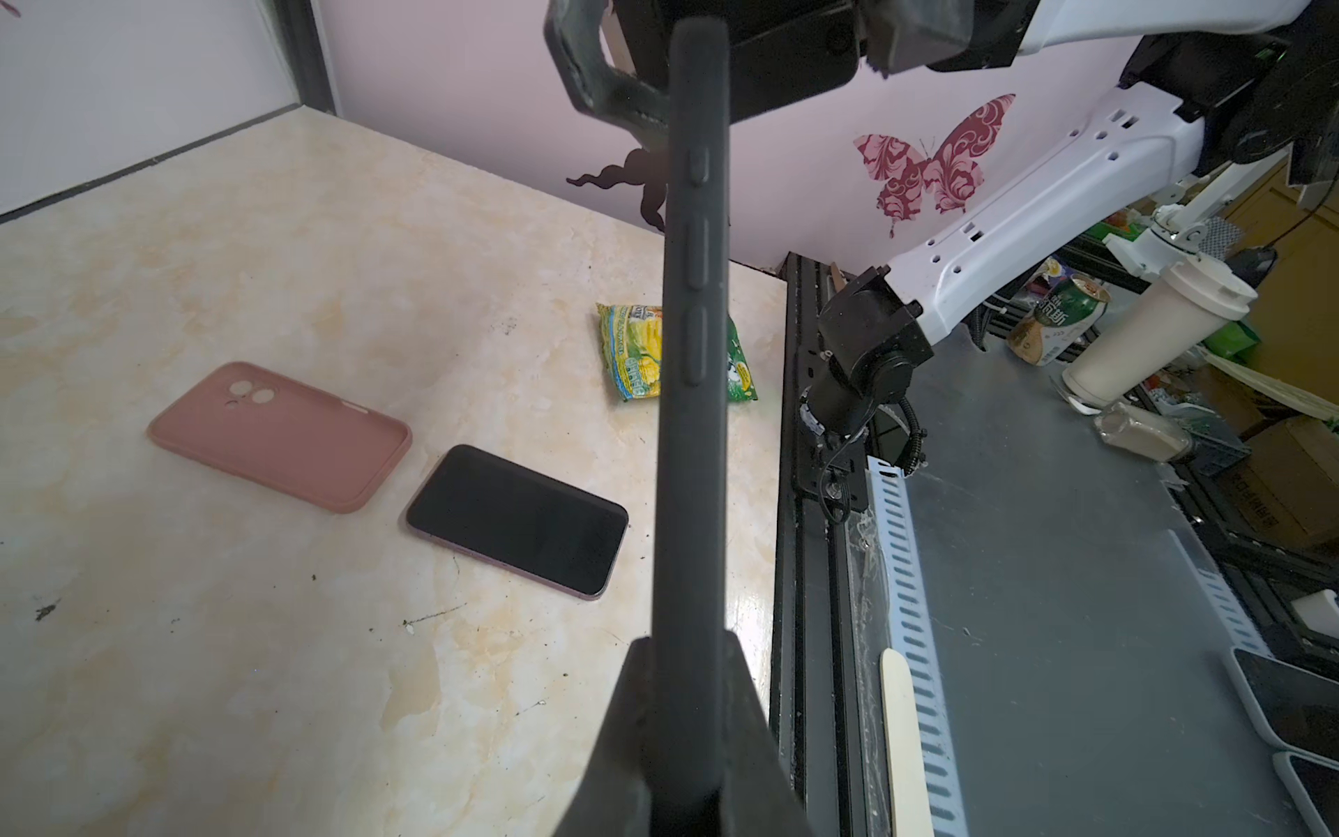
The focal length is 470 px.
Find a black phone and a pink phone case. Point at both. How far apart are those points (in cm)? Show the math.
Black phone: pixel (490, 510), depth ≈ 33.7 cm
Pink phone case: pixel (253, 423), depth ≈ 33.8 cm
Difference across the image ≈ 18.2 cm
Depth difference = 33.8 − 33.7 = 0.1 cm
Straight-line distance = √(difference across the image² + depth difference²) = √(18.2² + 0.1²) = 18.2 cm
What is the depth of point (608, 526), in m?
0.354
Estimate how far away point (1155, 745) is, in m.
0.358
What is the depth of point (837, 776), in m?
0.297
